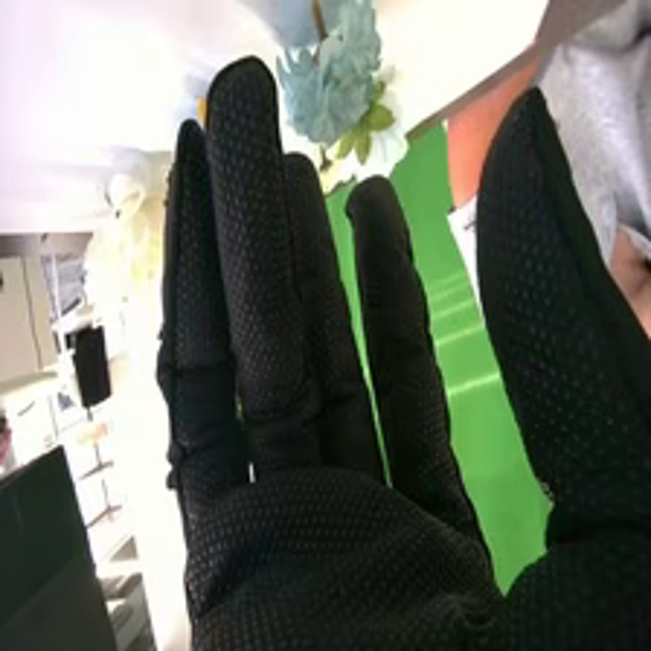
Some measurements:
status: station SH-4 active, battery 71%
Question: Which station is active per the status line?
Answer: Station SH-4

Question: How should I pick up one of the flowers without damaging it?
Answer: Grip it lightly by the stem and avoid squeezing the petals.

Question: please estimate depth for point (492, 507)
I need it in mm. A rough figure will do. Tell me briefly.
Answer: Somewhere near 1242 millimeters.

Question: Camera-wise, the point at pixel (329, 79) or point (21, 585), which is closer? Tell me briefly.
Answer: The point at pixel (329, 79), I think.

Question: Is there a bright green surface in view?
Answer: Yes, there's a bright green surface behind the fingers.

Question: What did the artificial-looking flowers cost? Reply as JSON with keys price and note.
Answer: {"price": null, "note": "can't tell the price from a photo"}

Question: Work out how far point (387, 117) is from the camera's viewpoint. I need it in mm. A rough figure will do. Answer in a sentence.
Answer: Point (387, 117) sits about 218 millimeters away.

